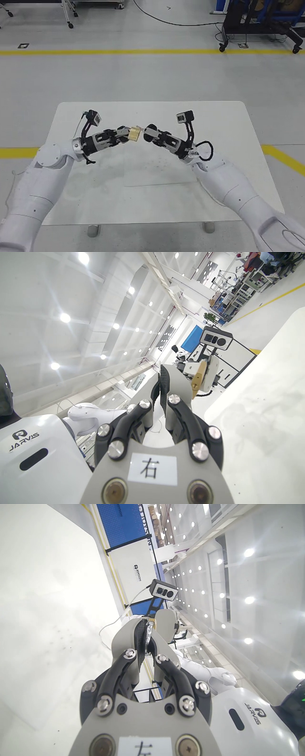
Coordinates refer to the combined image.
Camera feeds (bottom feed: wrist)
So which is further, point (x=261, y=631) or point (x=43, y=663)?
[1] point (x=43, y=663) [2] point (x=261, y=631)
[2] point (x=261, y=631)

Need the closer of point (x=198, y=509) and point (x=151, y=699) to the camera.
[1] point (x=198, y=509) [2] point (x=151, y=699)
[2] point (x=151, y=699)

Give an estimate of the distance between point (x=261, y=631) and point (x=123, y=598).
[1] 723 centimeters [2] 467 centimeters
[2] 467 centimeters

Roughly how far is point (x=37, y=555) from point (x=220, y=578) in the actual scene?
[1] 564 centimeters [2] 397 centimeters [3] 279 centimeters
[1] 564 centimeters

Quick one: depth of point (x=37, y=555)?
[1] 14 centimeters [2] 23 centimeters [3] 8 centimeters
[2] 23 centimeters

